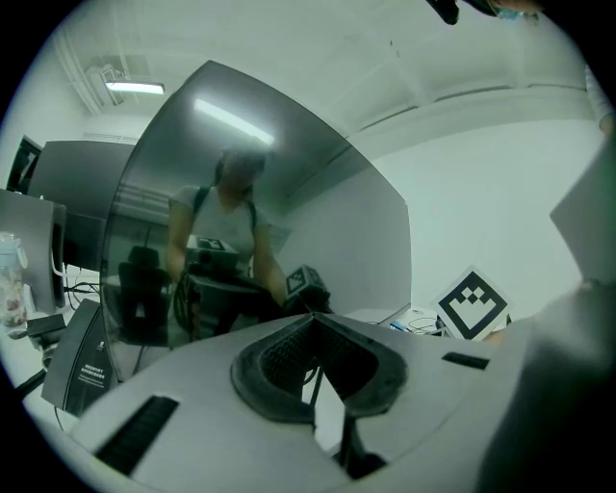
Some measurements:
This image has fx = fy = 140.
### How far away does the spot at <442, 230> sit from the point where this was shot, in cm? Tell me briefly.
Relative to the camera, the spot at <442, 230> sits at a depth of 113.4 cm.

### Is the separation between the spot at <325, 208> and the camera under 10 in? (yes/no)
yes

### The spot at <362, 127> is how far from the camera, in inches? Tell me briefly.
The camera sees the spot at <362, 127> at a depth of 93.1 in.

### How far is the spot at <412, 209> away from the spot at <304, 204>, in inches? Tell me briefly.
The distance from the spot at <412, 209> to the spot at <304, 204> is 68.6 in.

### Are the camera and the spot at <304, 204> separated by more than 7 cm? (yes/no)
yes

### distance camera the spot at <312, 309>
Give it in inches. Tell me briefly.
The camera is separated from the spot at <312, 309> by 6.5 in.

